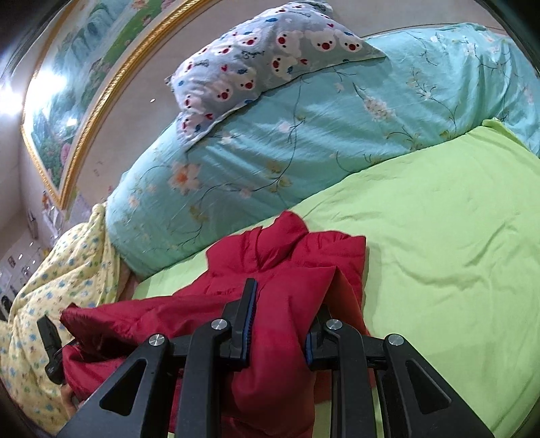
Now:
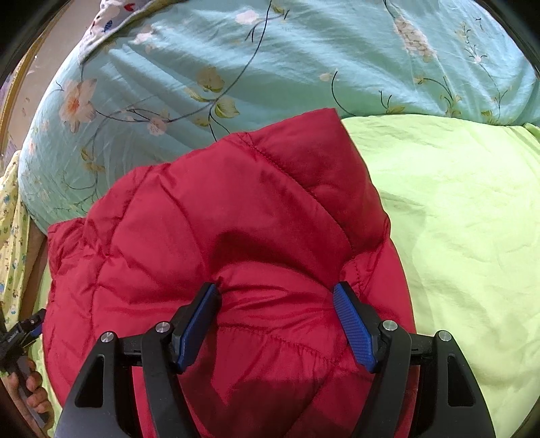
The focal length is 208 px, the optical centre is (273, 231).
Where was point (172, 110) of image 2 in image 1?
[255, 184]
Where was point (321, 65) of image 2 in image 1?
[328, 149]
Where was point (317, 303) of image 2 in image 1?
[334, 251]
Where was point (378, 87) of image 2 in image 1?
[362, 152]
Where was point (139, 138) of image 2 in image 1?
[235, 200]
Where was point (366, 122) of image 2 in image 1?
[359, 175]
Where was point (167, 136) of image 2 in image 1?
[252, 199]
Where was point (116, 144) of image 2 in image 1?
[219, 204]
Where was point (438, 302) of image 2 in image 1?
[392, 250]
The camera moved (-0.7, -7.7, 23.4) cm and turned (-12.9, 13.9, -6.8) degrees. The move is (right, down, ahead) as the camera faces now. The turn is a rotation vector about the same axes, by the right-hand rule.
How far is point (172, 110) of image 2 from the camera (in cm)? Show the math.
In image 1: (255, 184)
Lens distortion: too large to triangulate
Depth: about 22.8 cm
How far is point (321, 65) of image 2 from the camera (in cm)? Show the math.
In image 1: (328, 149)
Lens distortion: too large to triangulate
Depth: about 19.5 cm
